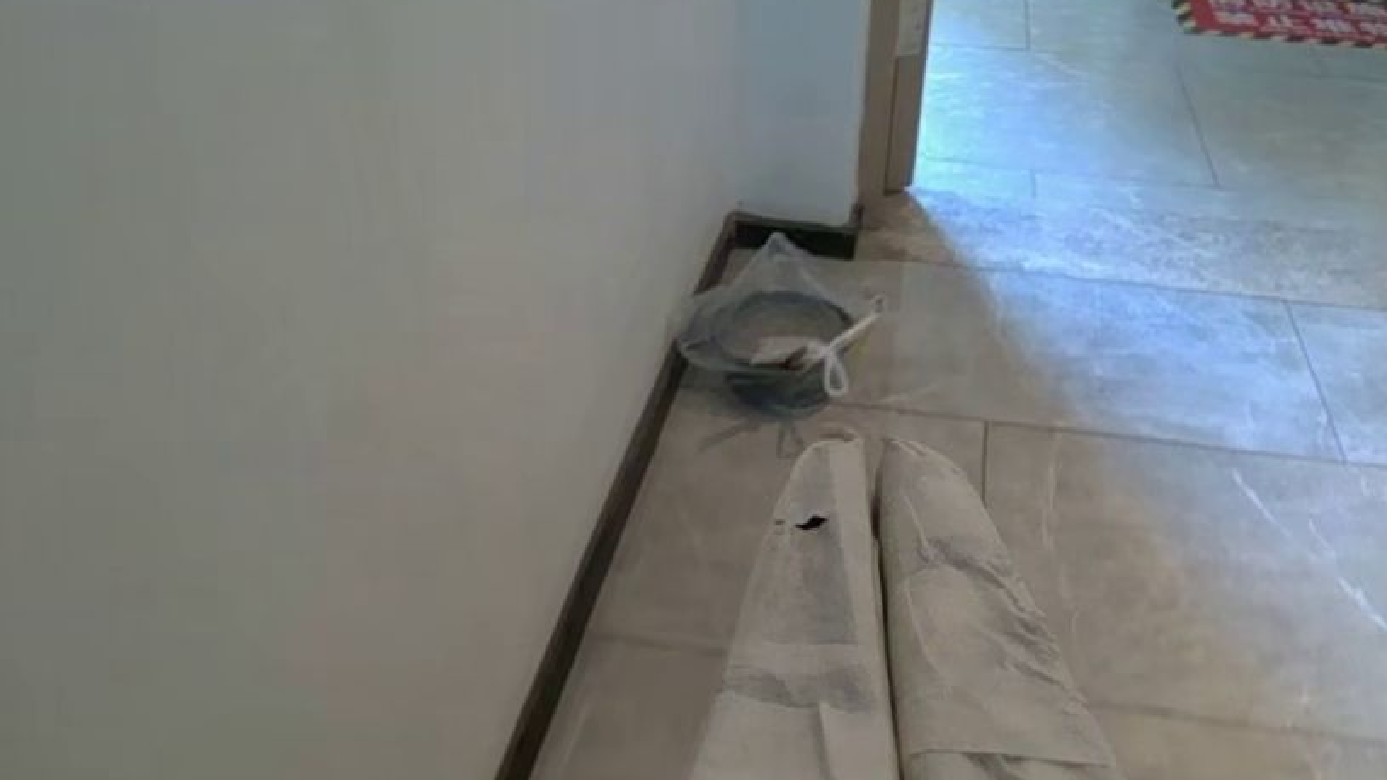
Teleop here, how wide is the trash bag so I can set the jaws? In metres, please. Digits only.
0.19
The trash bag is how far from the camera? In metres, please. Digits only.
1.23
